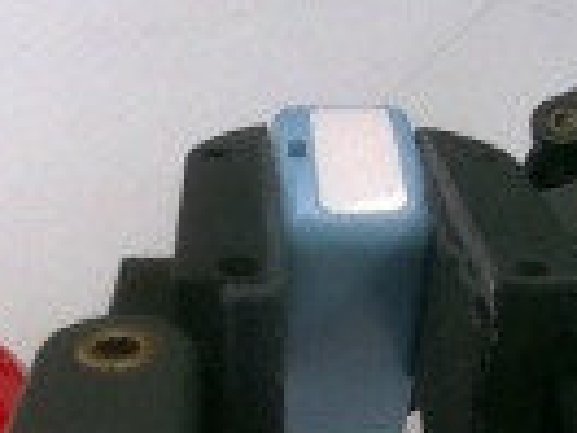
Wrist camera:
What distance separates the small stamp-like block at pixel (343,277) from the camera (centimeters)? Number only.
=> 9.6
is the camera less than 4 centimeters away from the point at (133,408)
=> no
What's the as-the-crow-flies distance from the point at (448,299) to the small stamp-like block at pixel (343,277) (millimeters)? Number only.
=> 11
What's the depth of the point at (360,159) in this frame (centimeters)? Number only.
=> 10.2
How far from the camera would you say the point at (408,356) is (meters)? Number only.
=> 0.101
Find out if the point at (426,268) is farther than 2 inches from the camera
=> yes
